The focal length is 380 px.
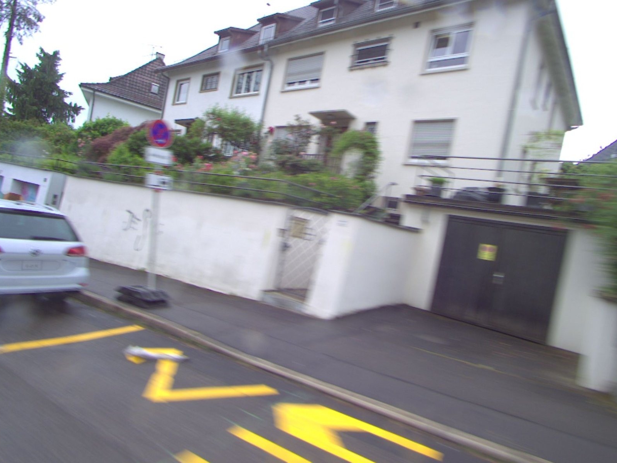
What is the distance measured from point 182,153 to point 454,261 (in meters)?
9.98

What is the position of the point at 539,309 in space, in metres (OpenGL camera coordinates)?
(4.33, -1.41, -7.08)

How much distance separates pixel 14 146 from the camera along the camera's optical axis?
1673 cm

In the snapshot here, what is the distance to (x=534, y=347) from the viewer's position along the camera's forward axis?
6580mm

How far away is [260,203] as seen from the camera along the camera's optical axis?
7936 millimetres

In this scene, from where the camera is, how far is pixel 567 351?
6713mm

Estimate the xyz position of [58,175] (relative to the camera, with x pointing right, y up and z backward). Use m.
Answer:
(-8.44, 1.81, -12.96)

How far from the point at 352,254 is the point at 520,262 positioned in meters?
3.40

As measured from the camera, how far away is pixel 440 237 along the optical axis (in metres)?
8.39

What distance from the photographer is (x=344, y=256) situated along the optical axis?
6.70 metres

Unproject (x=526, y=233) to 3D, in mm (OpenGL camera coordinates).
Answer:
(4244, -31, -7375)

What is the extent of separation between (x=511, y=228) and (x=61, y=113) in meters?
40.4

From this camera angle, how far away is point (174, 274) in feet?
29.0

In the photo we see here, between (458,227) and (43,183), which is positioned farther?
(43,183)

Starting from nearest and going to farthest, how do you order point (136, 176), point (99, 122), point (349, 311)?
point (349, 311) → point (136, 176) → point (99, 122)

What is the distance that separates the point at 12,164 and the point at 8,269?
13148 millimetres

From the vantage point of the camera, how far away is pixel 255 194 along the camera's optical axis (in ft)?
28.9

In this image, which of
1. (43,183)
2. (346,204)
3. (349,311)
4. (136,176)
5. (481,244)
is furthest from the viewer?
(43,183)

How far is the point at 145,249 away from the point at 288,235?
13.6 ft

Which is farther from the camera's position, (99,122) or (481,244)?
(99,122)

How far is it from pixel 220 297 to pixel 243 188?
2.39 meters

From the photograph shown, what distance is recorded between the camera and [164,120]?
578 centimetres

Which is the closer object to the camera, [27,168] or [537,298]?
[537,298]
